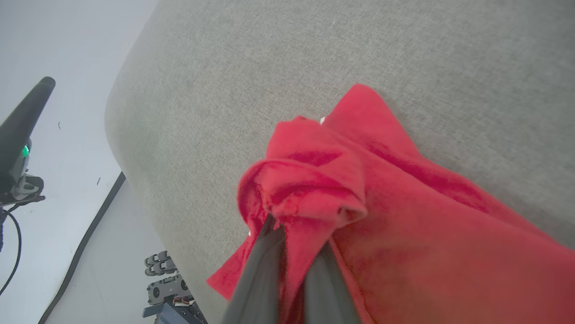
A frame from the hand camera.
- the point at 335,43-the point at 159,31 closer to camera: point at 335,43
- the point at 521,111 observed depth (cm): 11.4
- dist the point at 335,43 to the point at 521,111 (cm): 12.8
